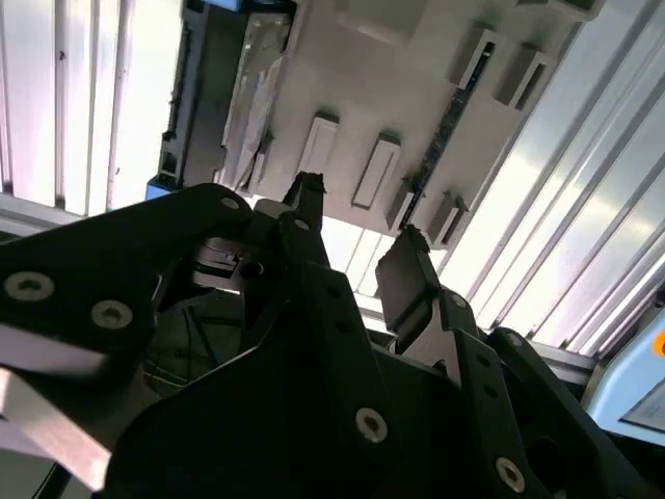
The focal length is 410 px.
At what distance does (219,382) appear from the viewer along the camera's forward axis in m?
0.070

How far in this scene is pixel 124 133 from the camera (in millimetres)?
306

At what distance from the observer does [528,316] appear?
391 millimetres

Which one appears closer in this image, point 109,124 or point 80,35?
point 80,35

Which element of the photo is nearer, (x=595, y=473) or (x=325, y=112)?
(x=595, y=473)

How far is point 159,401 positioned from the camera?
6.3 cm

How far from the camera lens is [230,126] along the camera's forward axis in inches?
5.90

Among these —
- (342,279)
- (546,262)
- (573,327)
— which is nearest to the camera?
(342,279)

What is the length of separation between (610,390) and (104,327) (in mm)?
468

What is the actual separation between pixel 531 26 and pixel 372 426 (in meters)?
0.289

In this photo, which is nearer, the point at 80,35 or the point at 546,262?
the point at 80,35

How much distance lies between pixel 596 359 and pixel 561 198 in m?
0.198

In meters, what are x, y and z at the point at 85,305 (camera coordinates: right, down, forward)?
(-0.038, 0.009, 0.063)

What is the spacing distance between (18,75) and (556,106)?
382 millimetres

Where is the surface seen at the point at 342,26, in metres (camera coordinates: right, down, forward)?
(0.008, -0.141, 0.261)

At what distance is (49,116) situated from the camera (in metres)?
0.300

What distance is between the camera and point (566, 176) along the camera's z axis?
32.1cm

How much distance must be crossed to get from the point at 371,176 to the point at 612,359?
11.62 inches

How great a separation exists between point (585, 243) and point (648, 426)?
0.754ft

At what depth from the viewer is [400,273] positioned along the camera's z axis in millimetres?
143

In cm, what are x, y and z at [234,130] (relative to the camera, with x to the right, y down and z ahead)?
(-3.7, -4.5, 15.9)

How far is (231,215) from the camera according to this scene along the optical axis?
0.103 m

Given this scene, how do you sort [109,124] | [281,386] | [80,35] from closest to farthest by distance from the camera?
[281,386] < [80,35] < [109,124]
